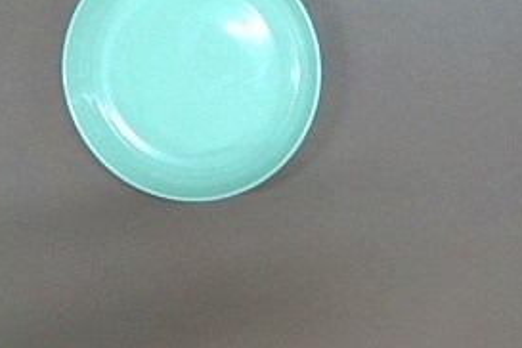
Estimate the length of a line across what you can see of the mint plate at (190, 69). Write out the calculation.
Physical size ≈ 20.0 cm
Edge pixels: (62, 70), (322, 70)
Apparent size = 322 − 62 = 260 px
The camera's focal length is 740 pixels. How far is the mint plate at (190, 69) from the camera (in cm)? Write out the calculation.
Depth = focal length × physical size / apparent size = 740 × 20.0 / 260 = 56.9 cm
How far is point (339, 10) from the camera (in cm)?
57.9
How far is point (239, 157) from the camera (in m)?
0.595
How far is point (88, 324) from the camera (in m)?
0.631
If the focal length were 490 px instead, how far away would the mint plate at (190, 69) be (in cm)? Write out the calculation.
Depth = focal length × physical size / apparent size = 490 × 20.0 / 260 = 37.7 cm
